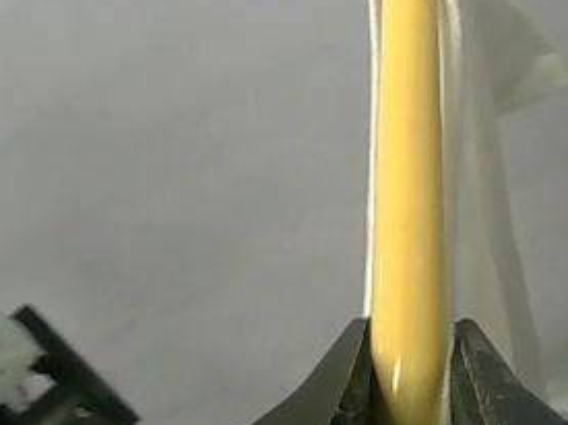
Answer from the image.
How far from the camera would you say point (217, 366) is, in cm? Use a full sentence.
Looking through the camera, point (217, 366) is about 83.0 cm away.

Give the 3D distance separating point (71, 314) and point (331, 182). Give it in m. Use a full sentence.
The straight-line distance between point (71, 314) and point (331, 182) is 0.274 m.

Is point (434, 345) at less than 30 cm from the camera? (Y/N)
Y

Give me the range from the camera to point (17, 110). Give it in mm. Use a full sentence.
The depth of point (17, 110) is 668 mm.

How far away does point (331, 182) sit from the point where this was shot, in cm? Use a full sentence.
The estimated depth of point (331, 182) from the camera is 71.5 cm.

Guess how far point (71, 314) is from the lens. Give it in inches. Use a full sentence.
Point (71, 314) lies at roughly 30.9 in from the camera.

